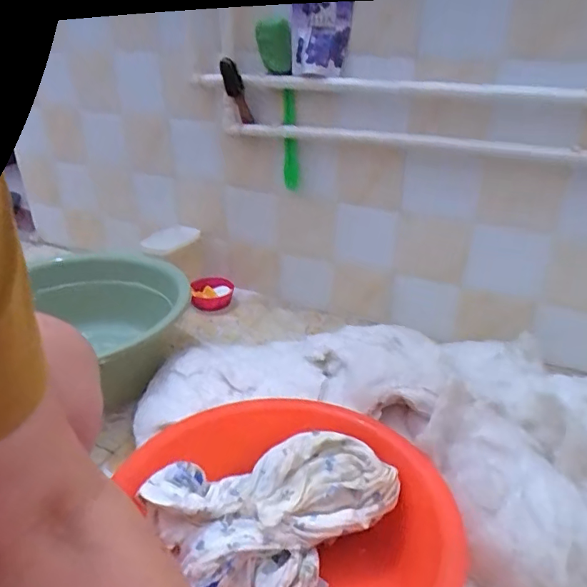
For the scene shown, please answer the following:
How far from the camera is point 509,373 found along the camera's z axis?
87.3cm

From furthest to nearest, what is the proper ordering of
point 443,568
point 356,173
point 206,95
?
point 356,173 → point 206,95 → point 443,568

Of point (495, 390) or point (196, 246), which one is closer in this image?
point (495, 390)

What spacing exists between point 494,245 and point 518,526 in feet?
2.27

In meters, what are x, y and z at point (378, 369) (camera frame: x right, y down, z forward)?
(0.130, 0.116, 0.775)

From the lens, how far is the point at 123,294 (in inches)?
43.70

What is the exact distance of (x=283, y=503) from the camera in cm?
64.9

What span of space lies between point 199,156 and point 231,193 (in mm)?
117

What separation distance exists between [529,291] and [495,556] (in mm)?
783

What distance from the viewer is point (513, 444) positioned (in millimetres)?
636

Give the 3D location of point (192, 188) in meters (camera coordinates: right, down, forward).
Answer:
(-0.246, -0.255, 1.238)

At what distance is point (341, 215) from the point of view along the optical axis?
4.571 feet

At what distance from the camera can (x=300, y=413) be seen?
28.85 inches

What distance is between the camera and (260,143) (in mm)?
1079

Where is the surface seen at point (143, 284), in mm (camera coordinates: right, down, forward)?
(-323, -19, 1092)

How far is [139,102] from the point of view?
1.22 meters

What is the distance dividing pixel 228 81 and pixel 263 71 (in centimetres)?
7.3

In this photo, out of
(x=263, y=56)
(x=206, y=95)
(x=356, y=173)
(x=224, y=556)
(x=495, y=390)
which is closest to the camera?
(x=224, y=556)

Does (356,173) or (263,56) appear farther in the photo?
(356,173)

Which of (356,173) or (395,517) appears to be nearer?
(395,517)

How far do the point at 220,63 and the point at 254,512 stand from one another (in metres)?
0.81

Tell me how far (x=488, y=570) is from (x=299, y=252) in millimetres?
778

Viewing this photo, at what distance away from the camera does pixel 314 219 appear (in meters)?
1.12
